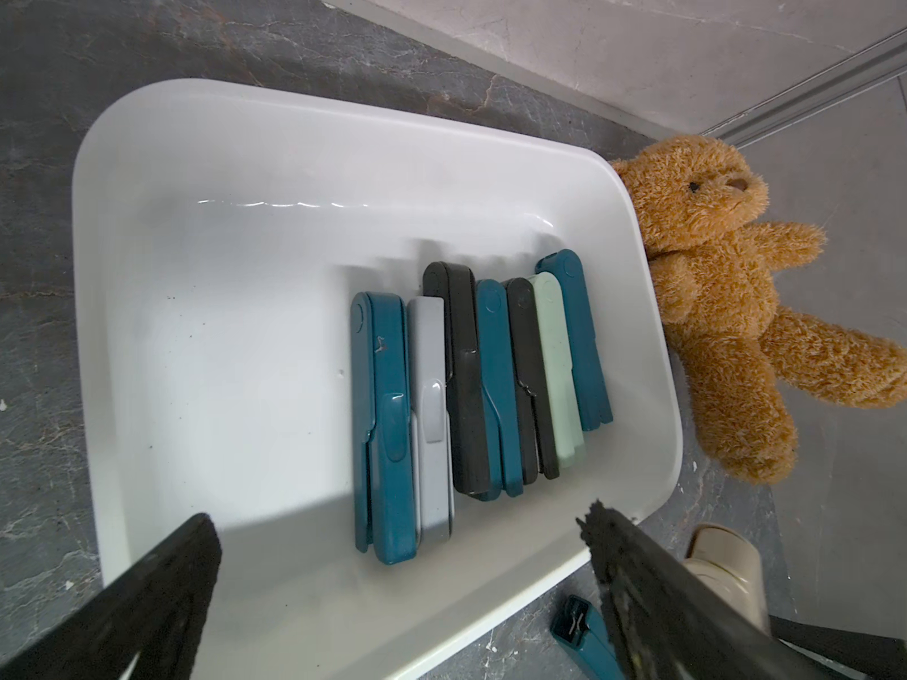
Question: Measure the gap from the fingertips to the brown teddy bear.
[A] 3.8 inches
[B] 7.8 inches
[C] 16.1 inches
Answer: C

